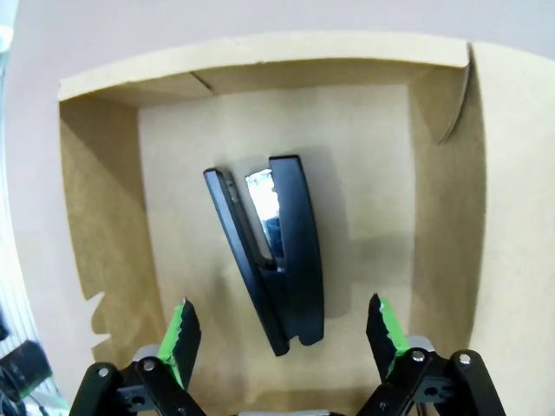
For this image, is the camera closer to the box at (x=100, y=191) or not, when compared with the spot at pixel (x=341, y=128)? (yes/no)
Yes.
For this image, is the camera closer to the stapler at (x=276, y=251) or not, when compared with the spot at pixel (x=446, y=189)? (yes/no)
No.
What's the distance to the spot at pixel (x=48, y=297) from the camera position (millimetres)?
228mm.
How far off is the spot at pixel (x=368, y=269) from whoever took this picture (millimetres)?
203mm.
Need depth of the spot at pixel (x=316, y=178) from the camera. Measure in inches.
7.8in.
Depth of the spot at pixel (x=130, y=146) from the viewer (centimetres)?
18.6cm.
